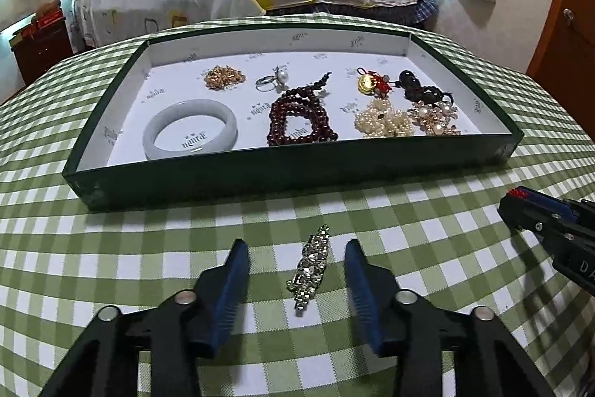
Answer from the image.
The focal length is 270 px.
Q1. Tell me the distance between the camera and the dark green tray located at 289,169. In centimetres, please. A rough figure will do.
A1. Roughly 14 cm.

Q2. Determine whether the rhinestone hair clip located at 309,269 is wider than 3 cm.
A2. no

